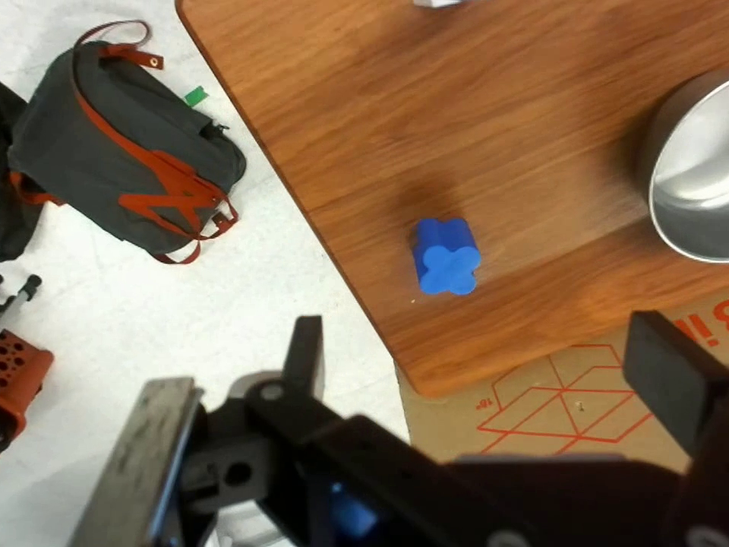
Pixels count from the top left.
So which is further, the blue block or the spot at (137, 344)? Tell me briefly. -> The spot at (137, 344) sits farther back.
The spot at (72, 442) is how far from the camera? Roughly is fine. Tell me briefly. -> About 1.5 meters from the camera.
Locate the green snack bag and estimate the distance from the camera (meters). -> This image doesn't seem to have a green snack bag in it.
Please estimate how far the spot at (321, 264) lies from the spot at (291, 161). Roughly is fine. Tell me briefly. -> 0.9 meters or so.
Distance of the wood-grained tabletop at (559, 113) from the lens? Roughly is fine. Tell me briefly. -> That's 0.3 meters.
